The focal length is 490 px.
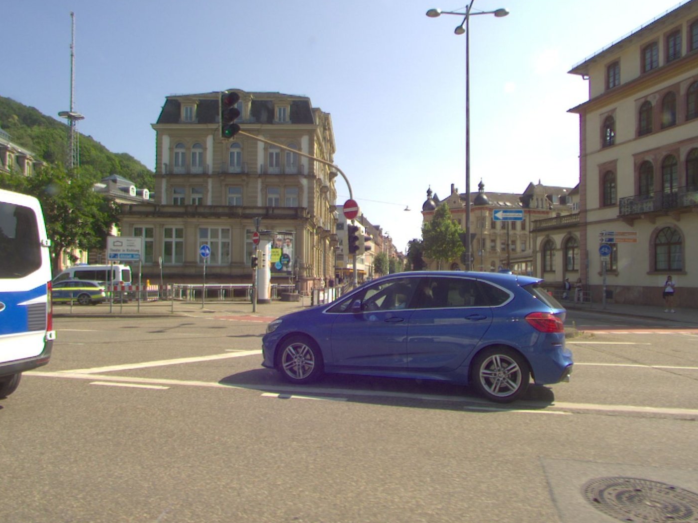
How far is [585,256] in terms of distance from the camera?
109 ft

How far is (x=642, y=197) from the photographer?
2778 centimetres

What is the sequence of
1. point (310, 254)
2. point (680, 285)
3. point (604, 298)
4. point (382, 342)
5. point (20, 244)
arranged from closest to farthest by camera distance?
1. point (20, 244)
2. point (382, 342)
3. point (680, 285)
4. point (604, 298)
5. point (310, 254)

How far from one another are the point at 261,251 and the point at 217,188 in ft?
80.5

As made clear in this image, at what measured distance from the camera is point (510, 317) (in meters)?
5.73

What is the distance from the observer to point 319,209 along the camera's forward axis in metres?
51.2

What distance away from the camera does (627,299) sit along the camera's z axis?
30022mm

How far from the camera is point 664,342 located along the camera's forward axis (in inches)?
476

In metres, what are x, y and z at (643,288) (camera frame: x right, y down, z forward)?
(17.40, 1.52, 28.70)

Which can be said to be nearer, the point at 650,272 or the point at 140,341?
the point at 140,341

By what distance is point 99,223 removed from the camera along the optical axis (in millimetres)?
43278

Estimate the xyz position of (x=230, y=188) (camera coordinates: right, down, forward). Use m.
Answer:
(-11.30, -6.65, 46.59)

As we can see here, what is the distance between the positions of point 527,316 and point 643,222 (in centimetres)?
2790

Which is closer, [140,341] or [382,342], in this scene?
[382,342]

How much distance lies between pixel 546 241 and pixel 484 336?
35818 mm

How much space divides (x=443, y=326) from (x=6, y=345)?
4740 mm

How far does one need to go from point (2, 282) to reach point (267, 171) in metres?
42.5

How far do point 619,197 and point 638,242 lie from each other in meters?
6.05

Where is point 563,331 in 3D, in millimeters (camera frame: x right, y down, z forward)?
(2524, 789, 5709)

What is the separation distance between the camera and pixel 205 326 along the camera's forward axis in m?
16.0

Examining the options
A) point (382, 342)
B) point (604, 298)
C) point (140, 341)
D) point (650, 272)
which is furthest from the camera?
point (604, 298)

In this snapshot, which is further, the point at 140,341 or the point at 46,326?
the point at 140,341

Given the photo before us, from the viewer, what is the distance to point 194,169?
46820mm
